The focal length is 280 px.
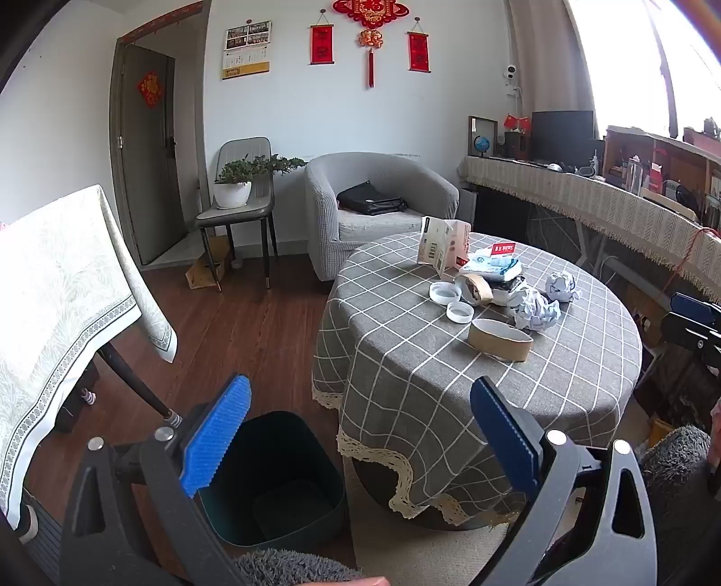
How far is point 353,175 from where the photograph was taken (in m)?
1.552

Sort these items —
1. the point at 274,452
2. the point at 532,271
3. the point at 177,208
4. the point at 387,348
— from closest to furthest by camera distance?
the point at 387,348 < the point at 532,271 < the point at 274,452 < the point at 177,208

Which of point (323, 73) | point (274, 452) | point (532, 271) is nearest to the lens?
point (532, 271)

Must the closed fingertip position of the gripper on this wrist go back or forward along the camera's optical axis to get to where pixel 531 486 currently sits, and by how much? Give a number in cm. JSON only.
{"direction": "back", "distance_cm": 7.6}

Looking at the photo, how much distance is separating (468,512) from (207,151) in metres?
2.059

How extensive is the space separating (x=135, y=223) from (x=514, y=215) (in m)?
2.947

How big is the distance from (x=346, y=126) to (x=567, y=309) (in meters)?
1.664

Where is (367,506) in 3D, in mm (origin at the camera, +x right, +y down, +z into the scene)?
(21, 492, 522)

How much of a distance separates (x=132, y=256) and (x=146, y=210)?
17.47 inches

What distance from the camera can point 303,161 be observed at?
1.471 meters

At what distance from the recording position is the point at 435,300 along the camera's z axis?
32.9cm

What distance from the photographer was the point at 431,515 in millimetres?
407

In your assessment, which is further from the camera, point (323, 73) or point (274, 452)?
point (323, 73)

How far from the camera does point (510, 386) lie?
0.207m

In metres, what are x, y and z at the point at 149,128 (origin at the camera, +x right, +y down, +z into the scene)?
(-1.875, -1.531, 1.590)

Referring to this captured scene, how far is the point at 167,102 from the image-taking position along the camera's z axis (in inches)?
66.95

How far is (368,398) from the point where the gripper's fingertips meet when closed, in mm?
148

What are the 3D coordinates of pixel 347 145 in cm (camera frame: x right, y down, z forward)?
(-6.9, -97.4, 156.8)

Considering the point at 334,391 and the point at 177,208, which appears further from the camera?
the point at 177,208

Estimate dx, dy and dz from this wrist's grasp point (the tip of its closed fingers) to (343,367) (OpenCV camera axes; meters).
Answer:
(-0.021, 0.061, 0.251)

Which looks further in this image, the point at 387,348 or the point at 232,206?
the point at 232,206

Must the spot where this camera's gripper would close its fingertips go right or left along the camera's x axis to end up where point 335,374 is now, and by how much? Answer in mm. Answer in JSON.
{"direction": "left", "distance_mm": 33}

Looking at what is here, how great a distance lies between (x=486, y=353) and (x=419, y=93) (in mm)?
1846

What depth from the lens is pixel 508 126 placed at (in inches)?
59.71

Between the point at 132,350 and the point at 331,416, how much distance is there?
1024 millimetres

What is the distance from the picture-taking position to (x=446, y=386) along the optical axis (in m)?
0.213

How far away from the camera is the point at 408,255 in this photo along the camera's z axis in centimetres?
45.8
